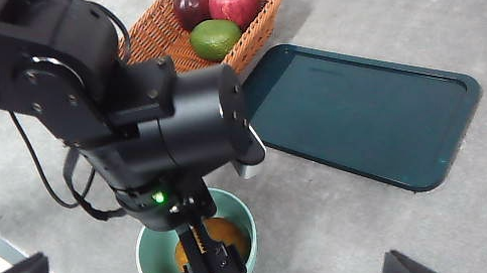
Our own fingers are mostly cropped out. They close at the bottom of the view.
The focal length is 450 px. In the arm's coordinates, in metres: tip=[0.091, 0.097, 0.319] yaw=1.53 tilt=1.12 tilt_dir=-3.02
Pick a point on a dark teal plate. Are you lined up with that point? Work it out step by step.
Dark teal plate: pixel (358, 113)
Going straight down, the gripper lands: below the picture
Offset right in the picture ≈ 0.077 m
Offset up in the picture ≈ 0.326 m
Picture right, in the arm's axes = (cos(yaw), sin(yaw)) = (cos(1.53), sin(1.53)) = (0.041, 0.999)
Picture up, in the arm's axes = (-sin(yaw), cos(yaw)) = (-0.999, 0.041)
Move = offset right × picture right + offset up × picture up = 0.077 × (0.041, 0.999) + 0.326 × (-0.999, 0.041) = (-0.323, 0.090) m
New position = tip + move = (0.091, 0.097) + (-0.323, 0.090) = (-0.232, 0.187) m
Distance to move = √((-0.323)² + 0.090²) = 0.335 m
Lined up (within 0.02 m)? 0.335 ≥ 0.02, so no
